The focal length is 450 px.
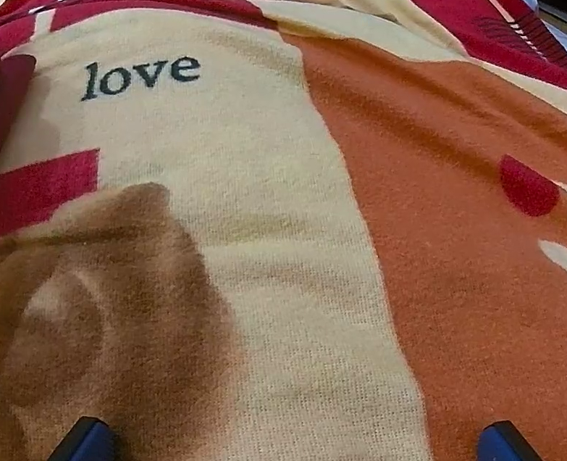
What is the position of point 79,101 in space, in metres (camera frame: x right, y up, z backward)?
(-0.094, 0.062, -0.186)

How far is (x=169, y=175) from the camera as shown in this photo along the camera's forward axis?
0.164 metres

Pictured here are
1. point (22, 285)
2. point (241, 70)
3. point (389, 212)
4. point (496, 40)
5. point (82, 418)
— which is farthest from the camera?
point (496, 40)

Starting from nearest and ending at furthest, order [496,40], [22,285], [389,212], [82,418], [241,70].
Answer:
1. [82,418]
2. [22,285]
3. [389,212]
4. [241,70]
5. [496,40]

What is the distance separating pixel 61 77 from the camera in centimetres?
19.4

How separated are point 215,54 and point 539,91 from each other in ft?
0.744

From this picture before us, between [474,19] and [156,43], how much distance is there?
375mm

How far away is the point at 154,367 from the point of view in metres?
0.117

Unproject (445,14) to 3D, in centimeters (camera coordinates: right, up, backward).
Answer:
(16.8, 23.6, -41.6)

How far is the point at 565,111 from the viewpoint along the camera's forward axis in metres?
0.257

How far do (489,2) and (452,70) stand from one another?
304mm

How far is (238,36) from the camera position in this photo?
0.699ft

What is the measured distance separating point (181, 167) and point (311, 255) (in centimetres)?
6.1

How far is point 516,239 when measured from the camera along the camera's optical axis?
161 millimetres

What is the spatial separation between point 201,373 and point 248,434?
2.2 centimetres

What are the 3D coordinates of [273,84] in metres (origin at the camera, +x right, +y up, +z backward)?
(-0.005, 0.068, -0.198)

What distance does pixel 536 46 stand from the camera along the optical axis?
422 mm

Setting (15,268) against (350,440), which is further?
(15,268)

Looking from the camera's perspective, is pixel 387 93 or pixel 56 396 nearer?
pixel 56 396

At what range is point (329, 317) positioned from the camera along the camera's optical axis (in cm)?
13.1

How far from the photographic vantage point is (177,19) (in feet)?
0.697

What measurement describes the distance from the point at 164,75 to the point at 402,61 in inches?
5.13

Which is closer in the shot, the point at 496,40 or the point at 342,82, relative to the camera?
the point at 342,82
